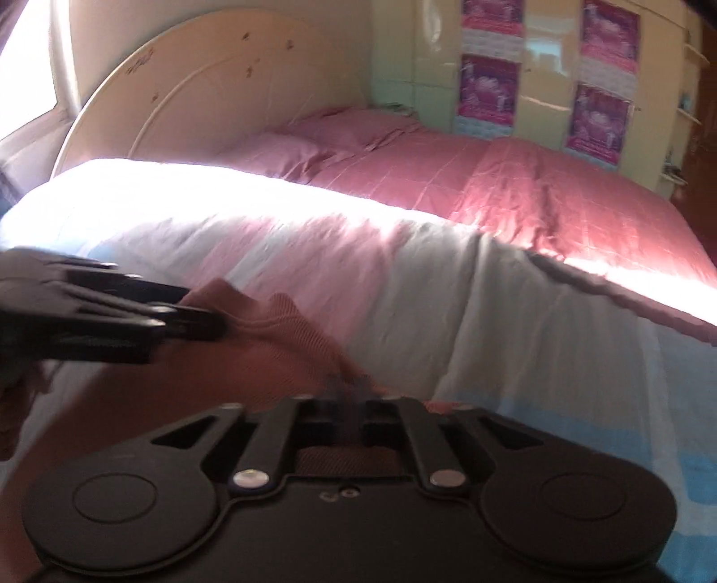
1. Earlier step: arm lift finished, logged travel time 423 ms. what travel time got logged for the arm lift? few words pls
423 ms
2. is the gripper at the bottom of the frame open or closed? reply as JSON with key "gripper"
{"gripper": "closed"}
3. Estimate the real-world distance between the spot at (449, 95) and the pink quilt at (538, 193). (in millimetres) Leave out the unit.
1507
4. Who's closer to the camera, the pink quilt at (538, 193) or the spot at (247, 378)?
spot at (247, 378)
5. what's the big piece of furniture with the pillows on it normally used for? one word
Sleeping
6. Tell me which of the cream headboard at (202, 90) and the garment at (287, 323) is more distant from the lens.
cream headboard
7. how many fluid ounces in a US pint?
A US pint is 16 US fluid ounces.
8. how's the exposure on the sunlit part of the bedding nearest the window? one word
Overexposed
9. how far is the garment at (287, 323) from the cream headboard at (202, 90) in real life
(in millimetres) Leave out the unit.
1276
